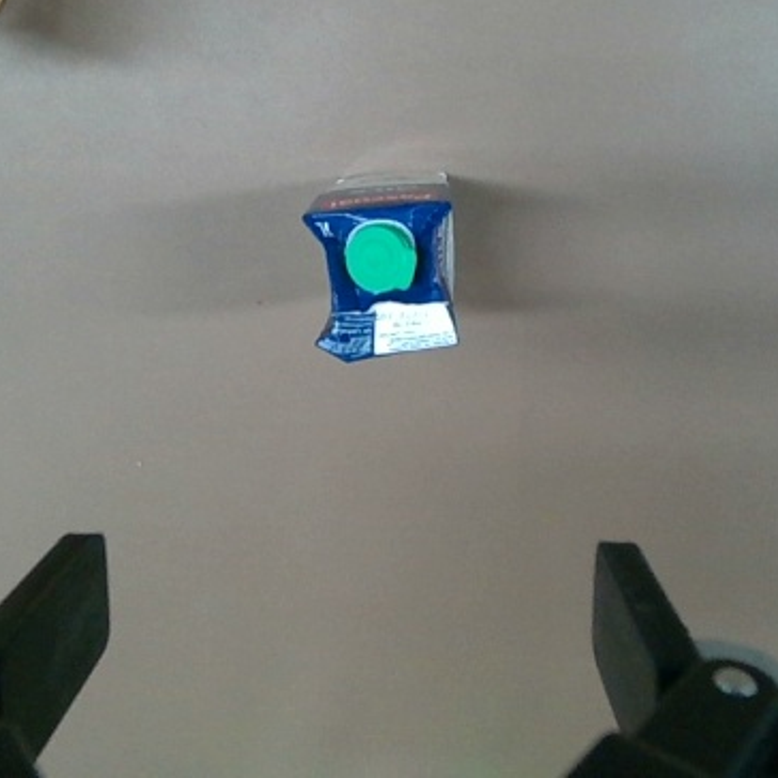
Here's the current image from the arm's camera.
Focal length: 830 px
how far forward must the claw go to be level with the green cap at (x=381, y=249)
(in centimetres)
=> 22.1
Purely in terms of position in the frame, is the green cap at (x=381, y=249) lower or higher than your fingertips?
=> higher
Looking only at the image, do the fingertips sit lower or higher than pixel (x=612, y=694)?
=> higher
